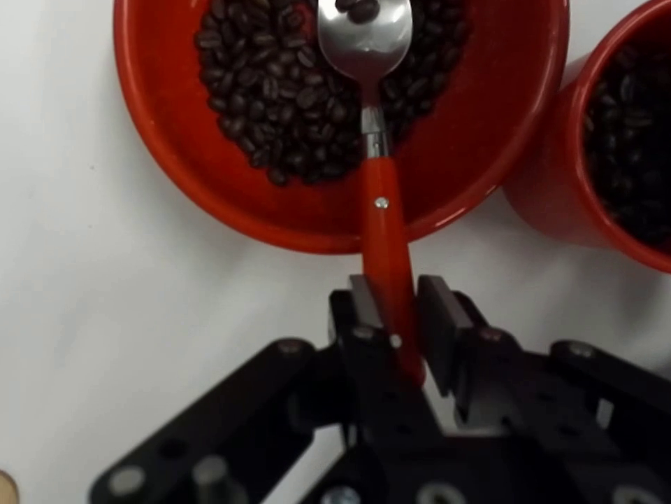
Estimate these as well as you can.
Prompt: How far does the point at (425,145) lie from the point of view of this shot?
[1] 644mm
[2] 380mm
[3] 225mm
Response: 3

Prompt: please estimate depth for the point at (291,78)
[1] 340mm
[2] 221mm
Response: 2

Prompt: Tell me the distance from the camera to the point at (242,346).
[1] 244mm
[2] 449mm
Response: 1

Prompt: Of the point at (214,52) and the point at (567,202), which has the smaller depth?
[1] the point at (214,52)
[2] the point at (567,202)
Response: 2

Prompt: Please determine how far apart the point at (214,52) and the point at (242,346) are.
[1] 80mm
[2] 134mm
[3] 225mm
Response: 2

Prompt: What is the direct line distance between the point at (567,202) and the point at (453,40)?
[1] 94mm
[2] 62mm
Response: 1

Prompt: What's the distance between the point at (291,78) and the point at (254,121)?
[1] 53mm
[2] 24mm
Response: 2

